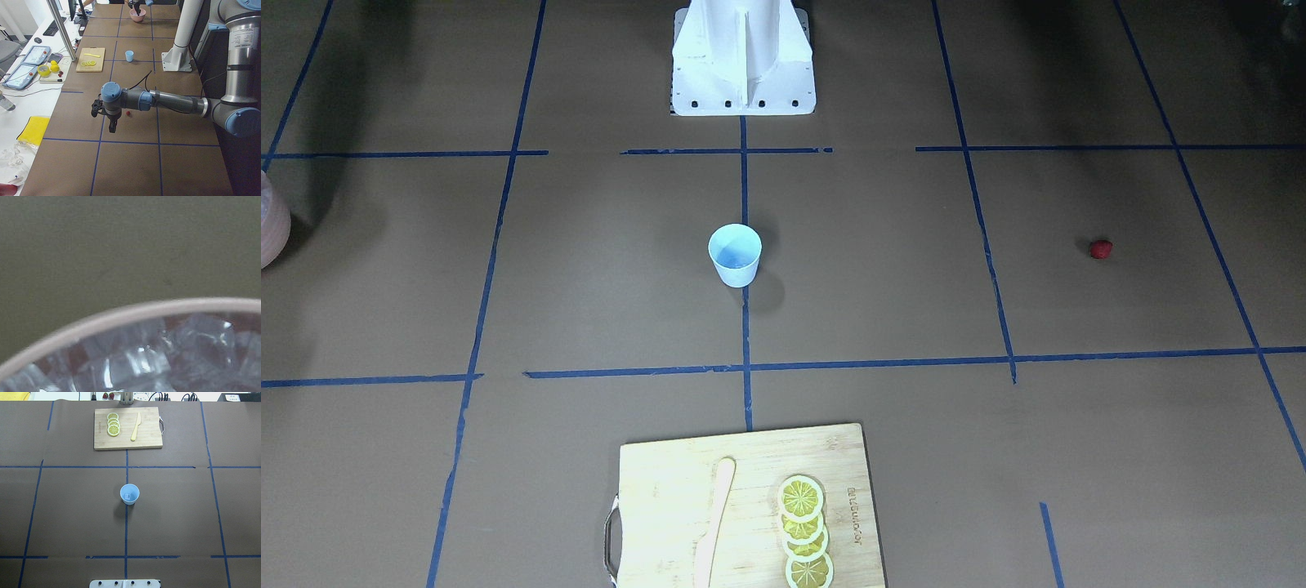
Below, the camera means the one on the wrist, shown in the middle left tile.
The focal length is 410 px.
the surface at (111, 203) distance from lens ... 7.8 inches
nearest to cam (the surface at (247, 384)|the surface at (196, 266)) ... the surface at (247, 384)
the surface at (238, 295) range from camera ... 8.5 inches
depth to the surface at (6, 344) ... 7.8 inches
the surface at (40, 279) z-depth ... 7.7 inches
